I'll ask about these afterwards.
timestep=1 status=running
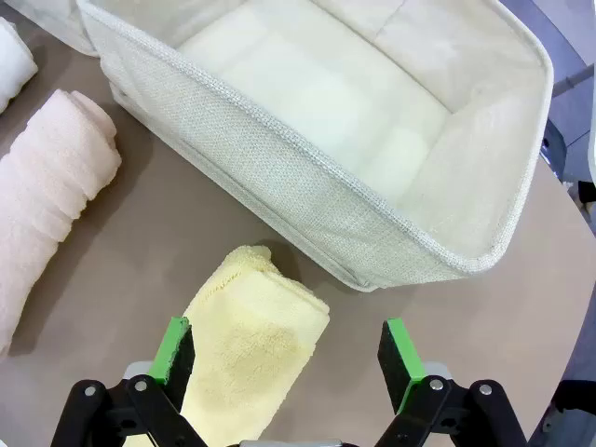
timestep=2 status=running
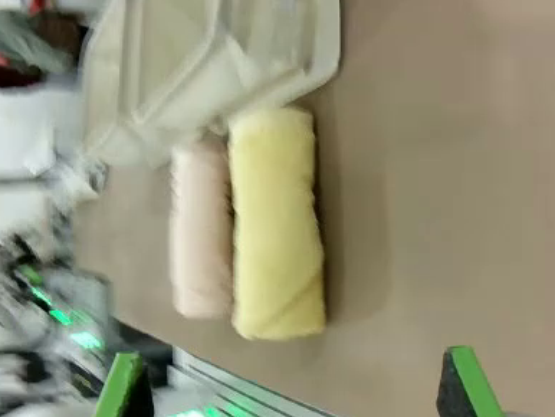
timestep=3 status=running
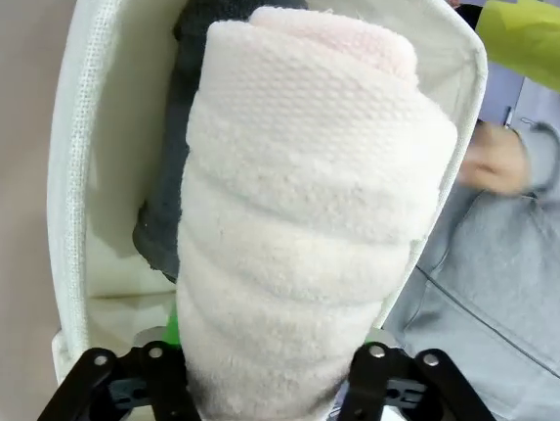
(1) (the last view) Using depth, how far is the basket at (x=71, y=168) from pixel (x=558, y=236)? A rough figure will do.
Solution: 49cm.
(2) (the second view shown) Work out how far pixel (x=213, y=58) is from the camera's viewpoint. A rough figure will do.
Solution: 44cm.
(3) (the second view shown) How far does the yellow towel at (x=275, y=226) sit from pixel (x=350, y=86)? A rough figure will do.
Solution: 14cm.
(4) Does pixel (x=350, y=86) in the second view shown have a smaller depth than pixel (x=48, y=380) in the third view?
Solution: No.
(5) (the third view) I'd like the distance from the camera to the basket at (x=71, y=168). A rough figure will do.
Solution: 9cm.
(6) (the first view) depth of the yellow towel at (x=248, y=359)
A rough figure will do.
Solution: 17cm.
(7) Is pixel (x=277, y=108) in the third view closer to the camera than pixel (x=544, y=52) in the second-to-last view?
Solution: Yes.
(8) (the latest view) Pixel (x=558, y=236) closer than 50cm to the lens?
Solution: Yes.
